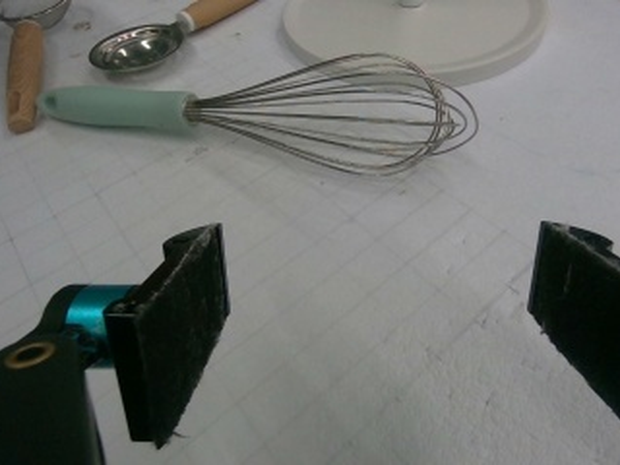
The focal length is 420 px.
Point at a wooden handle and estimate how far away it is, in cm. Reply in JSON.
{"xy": [28, 35], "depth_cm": 32.4}
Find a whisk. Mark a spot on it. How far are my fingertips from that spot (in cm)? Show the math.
Where the fingertips would meet: at (368, 256), depth: about 11.2 cm
Whisk: at (357, 113), depth: about 27.0 cm
Forward = object depth - fingertip depth = 27.0 - 11.2 = 15.8 cm
Right of the fingertips: about 0.5 cm
Down from the fingertips: about -8.2 cm
Distance = sqrt(forward^2 + right^2 + down^2) = sqrt(15.8^2 + 0.5^2 + (-8.2)^2) = 17.8 cm
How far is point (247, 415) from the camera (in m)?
0.160
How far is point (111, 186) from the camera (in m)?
0.245
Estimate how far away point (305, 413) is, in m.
0.159
